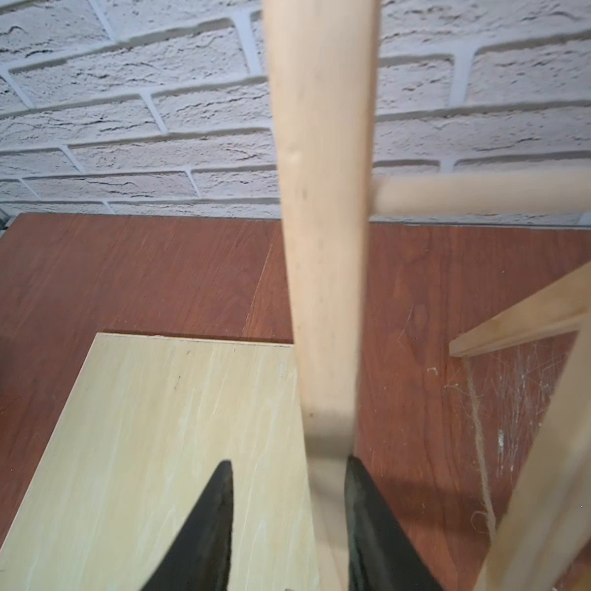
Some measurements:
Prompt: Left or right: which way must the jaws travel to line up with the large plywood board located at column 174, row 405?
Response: left

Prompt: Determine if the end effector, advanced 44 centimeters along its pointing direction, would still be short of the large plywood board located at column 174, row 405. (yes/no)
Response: no

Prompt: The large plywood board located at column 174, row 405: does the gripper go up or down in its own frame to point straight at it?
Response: down

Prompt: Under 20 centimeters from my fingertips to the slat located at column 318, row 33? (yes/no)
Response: yes

